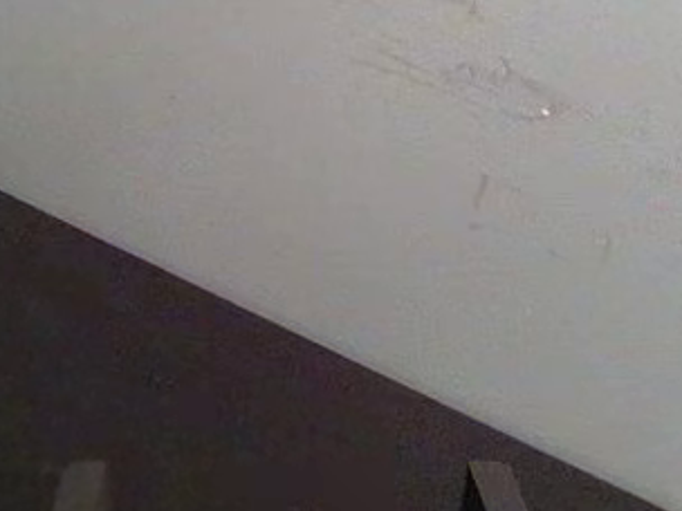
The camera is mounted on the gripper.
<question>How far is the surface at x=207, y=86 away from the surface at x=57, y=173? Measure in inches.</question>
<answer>3.9 in.</answer>
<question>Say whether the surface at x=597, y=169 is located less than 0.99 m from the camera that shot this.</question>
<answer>Yep.</answer>
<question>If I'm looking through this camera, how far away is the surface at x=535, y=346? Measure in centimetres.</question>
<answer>44.3 cm.</answer>
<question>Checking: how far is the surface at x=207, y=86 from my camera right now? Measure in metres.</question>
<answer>0.415 m.</answer>
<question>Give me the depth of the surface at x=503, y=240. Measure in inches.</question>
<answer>16.6 in.</answer>
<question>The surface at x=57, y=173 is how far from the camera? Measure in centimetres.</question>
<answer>44.9 cm.</answer>
